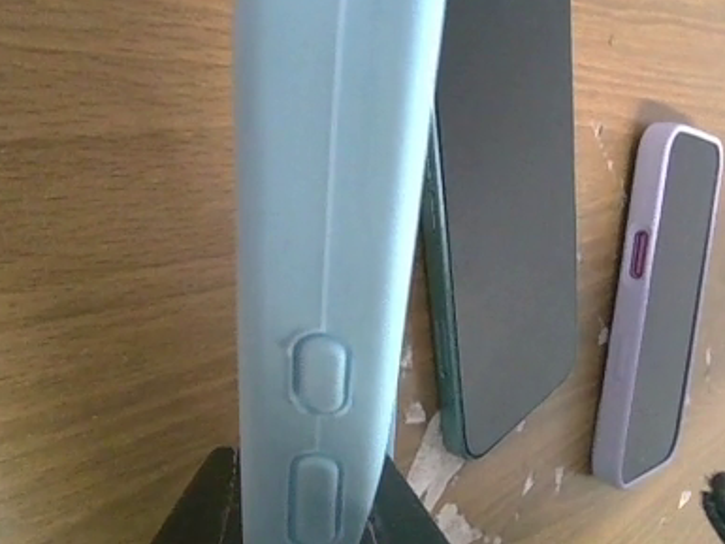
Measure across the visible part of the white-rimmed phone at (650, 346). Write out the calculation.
Actual size ≈ 14.8 cm
Opposite edges: (629, 484), (685, 127)
Apparent size = √((685 − 629)² + (484 − 127)²) = 361 px
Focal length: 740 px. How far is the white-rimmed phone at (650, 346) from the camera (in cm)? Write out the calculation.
Depth = focal length × actual size ÷ apparent size = 740 × 14.8 ÷ 361 = 30.3 cm
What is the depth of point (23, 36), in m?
0.120
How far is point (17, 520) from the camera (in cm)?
13.0
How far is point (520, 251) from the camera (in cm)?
22.5
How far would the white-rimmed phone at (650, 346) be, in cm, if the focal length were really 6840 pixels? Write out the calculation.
Depth = focal length × actual size ÷ apparent size = 6840 × 14.8 ÷ 361 = 280.4 cm
